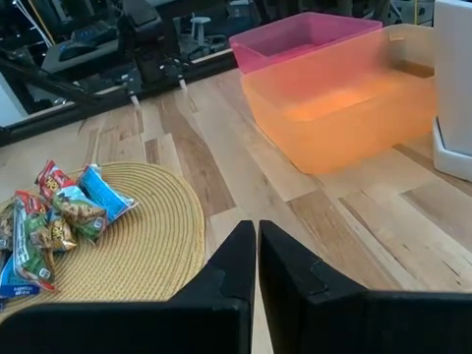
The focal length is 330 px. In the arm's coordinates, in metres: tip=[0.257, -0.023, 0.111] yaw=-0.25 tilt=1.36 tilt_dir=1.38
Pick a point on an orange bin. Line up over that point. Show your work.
Orange bin: at (324, 104)
Spot straight below the gripper: below the picture
Error right in the picture: about 0.092 m
Error up in the picture: about 0.359 m
Picture right, in the arm's axes = (cos(yaw), sin(yaw)) = (cos(-0.25), sin(-0.25)) = (0.969, -0.247)
Picture up, in the arm's axes = (-sin(yaw), cos(yaw)) = (0.247, 0.969)
Move = error right * picture right + error up * picture up = 0.092 * (0.969, -0.247) + 0.359 * (0.247, 0.969) = (0.178, 0.325) m
Goal = tip + move = (0.257, -0.023) + (0.178, 0.325) = (0.435, 0.302) m
Length of the move = sqrt(0.178^2 + 0.325^2) = 0.371 m
Lined up already (within 0.02 m)? 0.371 >= 0.02, so no
